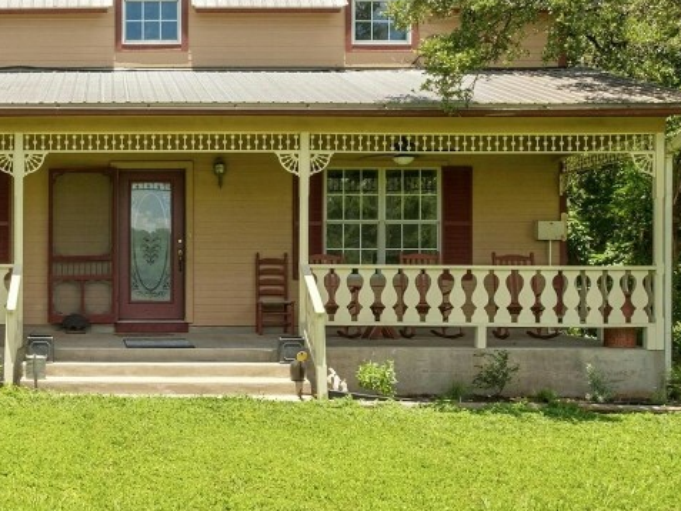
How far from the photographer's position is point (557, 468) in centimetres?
699

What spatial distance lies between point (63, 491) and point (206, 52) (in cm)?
830

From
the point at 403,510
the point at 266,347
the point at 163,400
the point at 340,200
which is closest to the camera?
the point at 403,510

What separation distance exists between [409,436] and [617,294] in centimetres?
413

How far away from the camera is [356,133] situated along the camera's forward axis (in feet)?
32.7

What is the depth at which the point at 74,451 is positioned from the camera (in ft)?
20.8

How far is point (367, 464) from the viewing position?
667 centimetres

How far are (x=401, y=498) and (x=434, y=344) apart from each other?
477 cm

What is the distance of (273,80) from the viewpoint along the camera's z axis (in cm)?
1123

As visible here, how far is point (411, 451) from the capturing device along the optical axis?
717 cm

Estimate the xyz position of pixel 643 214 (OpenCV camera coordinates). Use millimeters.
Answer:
(5194, -746, 15837)

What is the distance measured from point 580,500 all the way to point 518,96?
5.69 meters

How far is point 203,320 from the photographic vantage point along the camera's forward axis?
11.5m

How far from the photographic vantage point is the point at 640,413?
965 centimetres

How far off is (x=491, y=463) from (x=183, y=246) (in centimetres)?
587

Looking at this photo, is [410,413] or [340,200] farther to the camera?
[340,200]

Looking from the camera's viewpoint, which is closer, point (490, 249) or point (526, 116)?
point (526, 116)

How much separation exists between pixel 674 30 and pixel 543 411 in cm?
630

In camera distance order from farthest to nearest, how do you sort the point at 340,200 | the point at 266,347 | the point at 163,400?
the point at 340,200
the point at 266,347
the point at 163,400

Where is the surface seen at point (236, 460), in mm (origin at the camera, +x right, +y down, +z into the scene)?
(-872, 1676, 6469)

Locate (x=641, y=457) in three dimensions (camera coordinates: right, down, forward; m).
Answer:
(2.46, 1.72, 7.58)

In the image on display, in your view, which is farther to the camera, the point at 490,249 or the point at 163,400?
the point at 490,249

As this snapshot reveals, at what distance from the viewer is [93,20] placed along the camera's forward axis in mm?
11642
